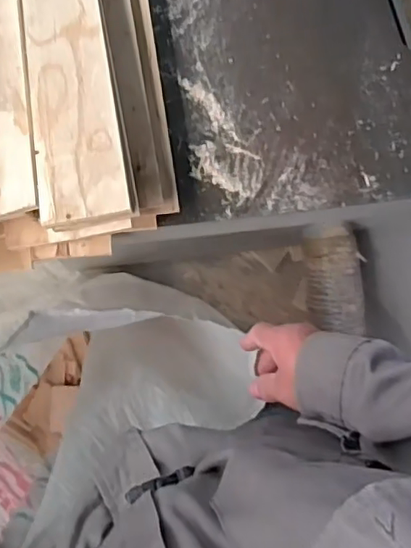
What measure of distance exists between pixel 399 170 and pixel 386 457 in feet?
1.066

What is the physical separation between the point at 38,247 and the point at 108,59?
0.228 meters

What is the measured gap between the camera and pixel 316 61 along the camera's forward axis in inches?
27.60

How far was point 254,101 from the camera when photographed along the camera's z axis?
0.683 metres

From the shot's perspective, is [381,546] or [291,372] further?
[291,372]

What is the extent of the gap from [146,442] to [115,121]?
31.5 cm

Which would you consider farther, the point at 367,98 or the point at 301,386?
the point at 367,98

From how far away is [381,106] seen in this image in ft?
2.279

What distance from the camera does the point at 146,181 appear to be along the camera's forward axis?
0.599m

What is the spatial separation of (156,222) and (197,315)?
20.1 centimetres

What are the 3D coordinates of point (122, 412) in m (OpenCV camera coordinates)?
(-0.115, 0.176, 0.786)

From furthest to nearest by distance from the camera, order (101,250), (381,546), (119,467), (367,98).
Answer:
(367,98), (101,250), (119,467), (381,546)

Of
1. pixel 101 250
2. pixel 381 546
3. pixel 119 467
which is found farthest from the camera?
pixel 101 250

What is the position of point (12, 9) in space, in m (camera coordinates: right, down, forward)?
(-0.230, -0.315, 0.594)

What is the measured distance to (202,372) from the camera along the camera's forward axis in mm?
885

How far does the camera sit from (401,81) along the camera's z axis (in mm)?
703

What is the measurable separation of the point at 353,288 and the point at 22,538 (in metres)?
0.760

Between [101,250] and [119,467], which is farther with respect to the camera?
[101,250]

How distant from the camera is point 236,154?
26.28 inches

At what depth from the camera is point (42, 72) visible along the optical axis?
0.574 metres

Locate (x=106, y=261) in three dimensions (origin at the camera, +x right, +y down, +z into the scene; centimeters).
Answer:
(-25.4, -3.8, 141.8)

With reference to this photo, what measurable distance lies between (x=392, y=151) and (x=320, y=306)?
0.526 m

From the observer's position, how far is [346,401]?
54.7 centimetres
